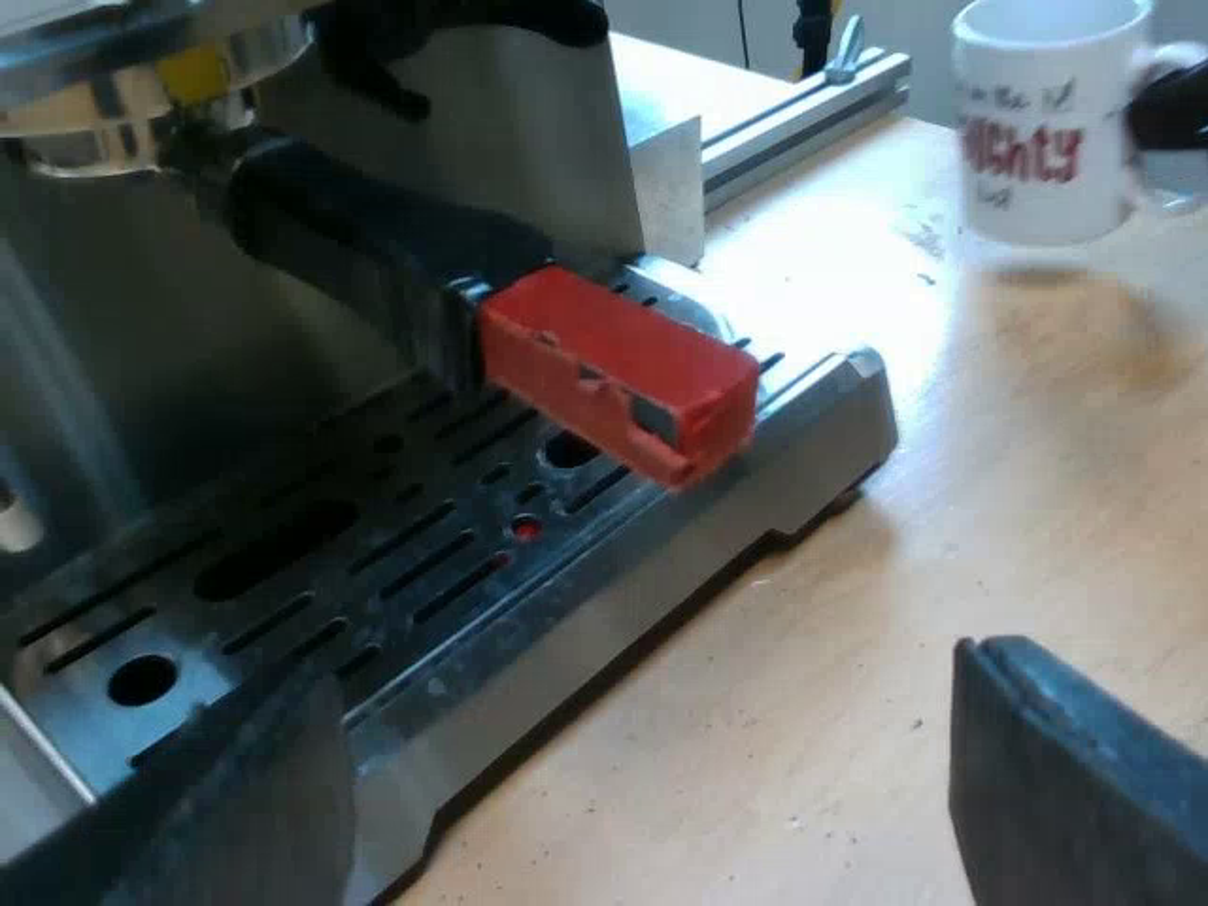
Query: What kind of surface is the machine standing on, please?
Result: A light wooden tabletop
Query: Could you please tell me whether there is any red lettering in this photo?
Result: Yes, there is red lettering on the mug.
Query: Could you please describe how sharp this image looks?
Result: The image is rather soft, with noticeable blur in places such as around the mug.
